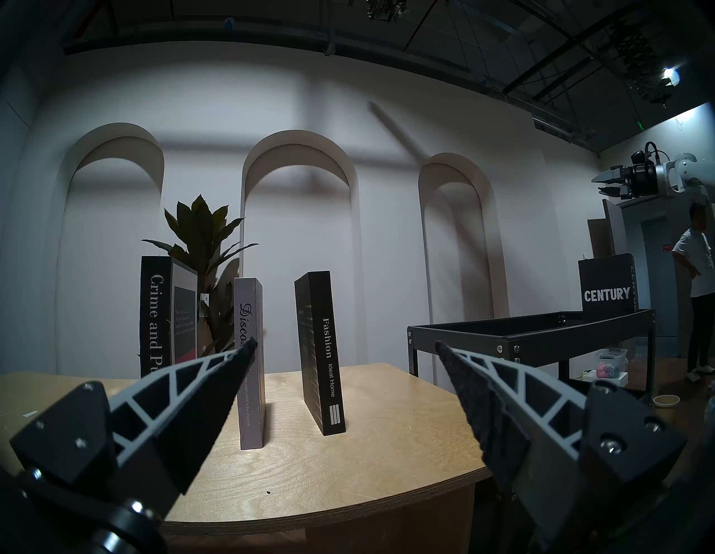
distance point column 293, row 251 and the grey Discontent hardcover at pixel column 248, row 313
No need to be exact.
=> 159 cm
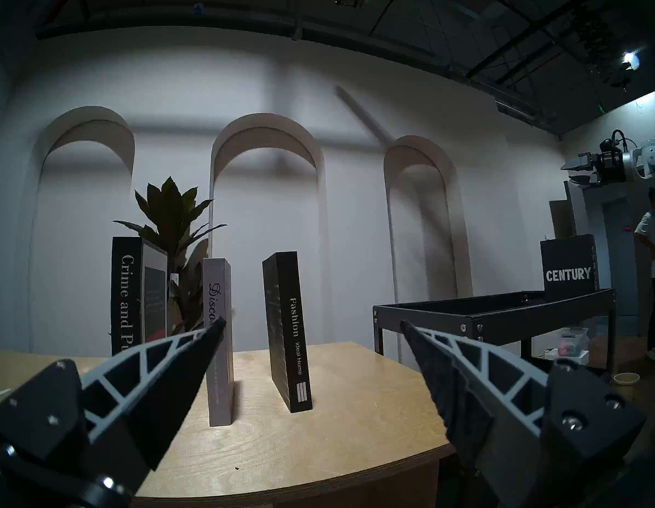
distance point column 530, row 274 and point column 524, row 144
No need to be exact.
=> 186 cm
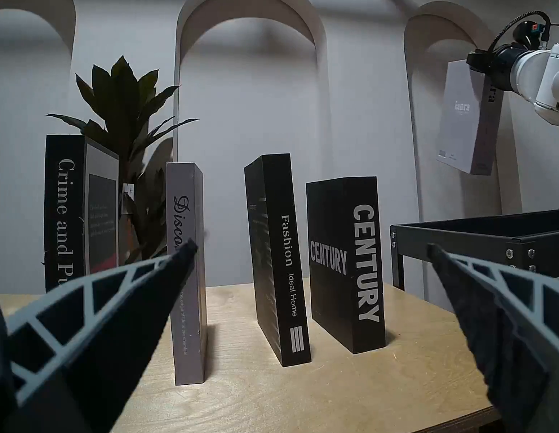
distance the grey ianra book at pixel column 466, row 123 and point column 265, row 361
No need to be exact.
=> 53 cm
